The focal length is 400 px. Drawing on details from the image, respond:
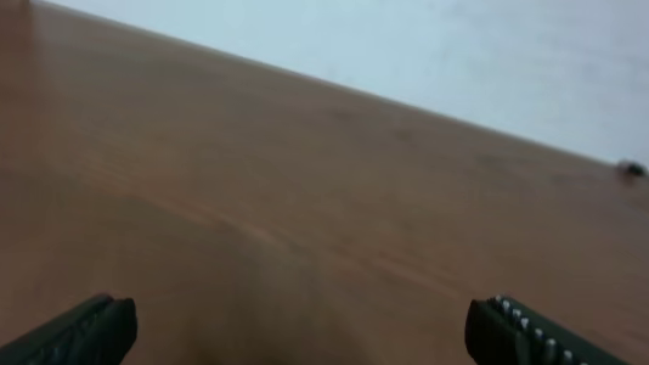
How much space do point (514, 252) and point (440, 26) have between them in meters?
0.314

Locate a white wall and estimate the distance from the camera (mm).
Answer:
(400,20), 533 mm

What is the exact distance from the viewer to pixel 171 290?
0.255 metres

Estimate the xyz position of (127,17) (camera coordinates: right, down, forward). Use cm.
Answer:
(-30.5, -25.4, 58.7)

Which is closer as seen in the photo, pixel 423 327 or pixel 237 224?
pixel 423 327

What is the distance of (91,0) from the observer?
0.580 metres

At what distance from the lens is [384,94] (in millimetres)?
594

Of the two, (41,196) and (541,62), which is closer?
(41,196)

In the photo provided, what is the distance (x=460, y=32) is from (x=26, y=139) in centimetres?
51.2

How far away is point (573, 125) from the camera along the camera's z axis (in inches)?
22.78

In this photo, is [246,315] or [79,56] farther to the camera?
[79,56]

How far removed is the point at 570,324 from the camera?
32.2 centimetres

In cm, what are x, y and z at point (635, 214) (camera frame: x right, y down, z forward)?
(37.6, 3.9, 49.4)

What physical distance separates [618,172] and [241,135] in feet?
1.771

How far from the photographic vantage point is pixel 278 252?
305 mm

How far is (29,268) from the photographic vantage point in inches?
9.48

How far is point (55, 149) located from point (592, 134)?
670 mm

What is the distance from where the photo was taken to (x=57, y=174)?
1.018 ft
